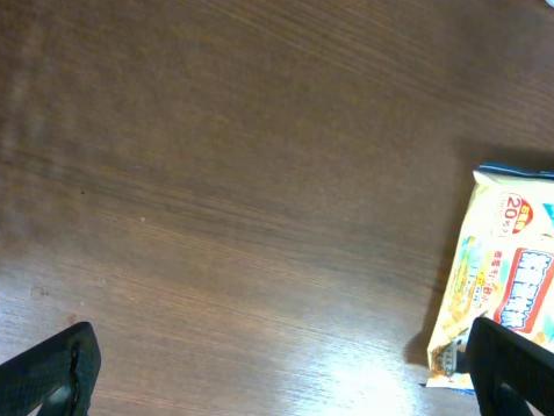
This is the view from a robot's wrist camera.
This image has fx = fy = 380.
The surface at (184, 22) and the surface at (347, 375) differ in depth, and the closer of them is the surface at (184, 22).
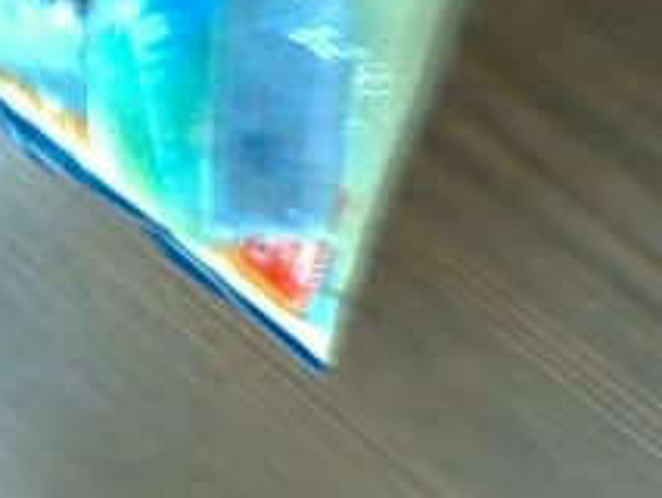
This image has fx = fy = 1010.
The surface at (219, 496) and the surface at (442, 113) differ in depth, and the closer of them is the surface at (442, 113).
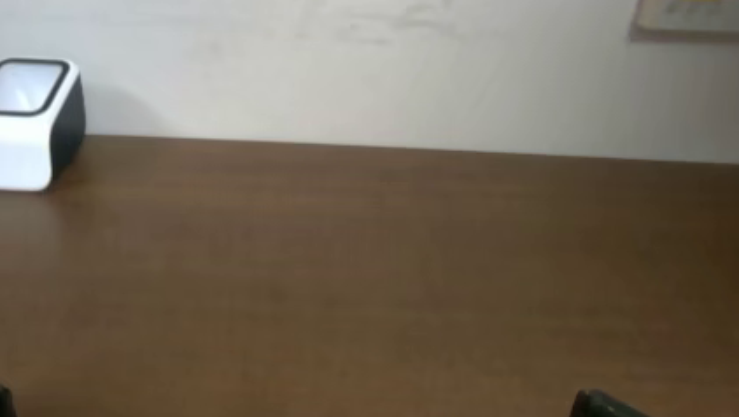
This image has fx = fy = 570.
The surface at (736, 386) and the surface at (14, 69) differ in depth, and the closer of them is the surface at (736, 386).
